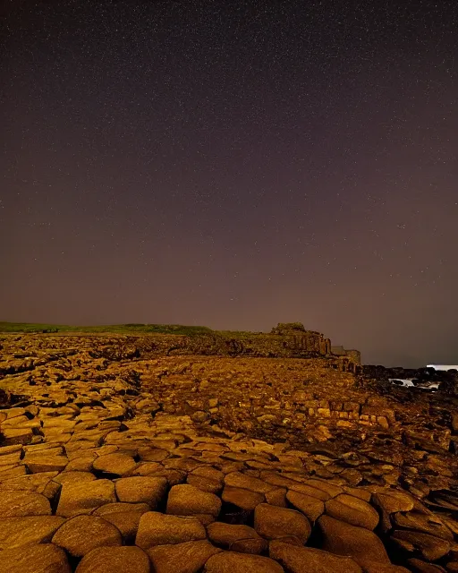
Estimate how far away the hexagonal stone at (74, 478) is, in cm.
272.7
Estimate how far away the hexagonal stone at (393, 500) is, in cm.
273.2
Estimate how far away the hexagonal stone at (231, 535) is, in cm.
202.0
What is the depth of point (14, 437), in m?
4.023
